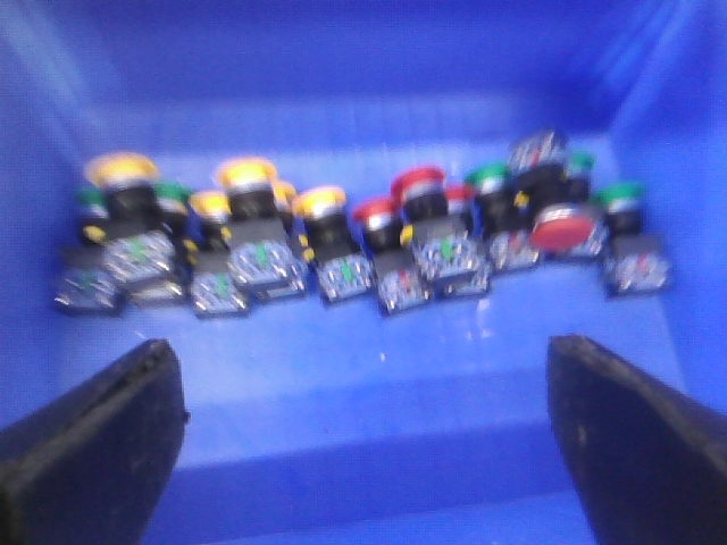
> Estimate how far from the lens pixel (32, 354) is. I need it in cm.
30.5 cm
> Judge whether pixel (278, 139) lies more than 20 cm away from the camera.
yep
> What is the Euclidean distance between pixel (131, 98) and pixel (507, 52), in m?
0.269 m
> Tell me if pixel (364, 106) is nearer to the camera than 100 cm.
yep
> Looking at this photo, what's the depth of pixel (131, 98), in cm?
39.7 cm
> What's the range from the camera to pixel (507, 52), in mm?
401 mm
